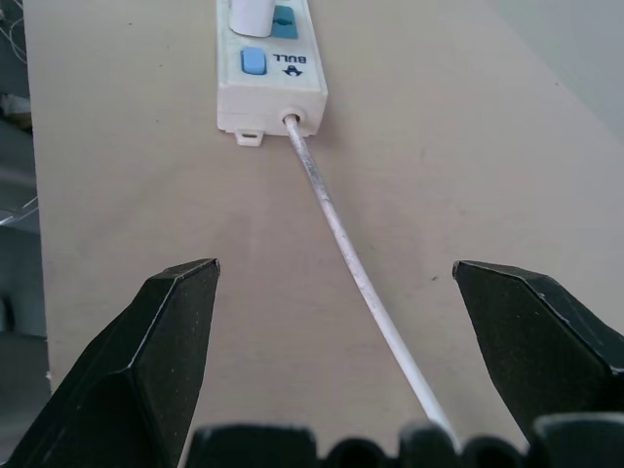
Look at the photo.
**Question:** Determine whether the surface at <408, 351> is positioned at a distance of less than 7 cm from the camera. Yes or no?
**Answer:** no

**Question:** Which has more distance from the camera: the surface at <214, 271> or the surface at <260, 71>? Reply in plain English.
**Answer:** Of the surface at <260, 71> and the surface at <214, 271>, the one with the larger depth is the surface at <260, 71>.

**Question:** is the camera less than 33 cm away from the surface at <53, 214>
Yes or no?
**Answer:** yes

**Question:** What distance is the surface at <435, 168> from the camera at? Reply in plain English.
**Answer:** The camera sees the surface at <435, 168> at a depth of 25.1 cm.

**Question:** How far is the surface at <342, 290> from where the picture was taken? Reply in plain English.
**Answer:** The depth of the surface at <342, 290> is 19.1 cm.

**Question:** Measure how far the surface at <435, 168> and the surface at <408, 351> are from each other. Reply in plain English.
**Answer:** The real-world distance between the surface at <435, 168> and the surface at <408, 351> is approximately 13.5 cm.

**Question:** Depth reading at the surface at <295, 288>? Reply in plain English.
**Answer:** The surface at <295, 288> sits 18.4 cm from the camera.

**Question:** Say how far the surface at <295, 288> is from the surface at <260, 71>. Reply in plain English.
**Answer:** Going straight from the surface at <295, 288> to the surface at <260, 71> covers 10.8 cm.

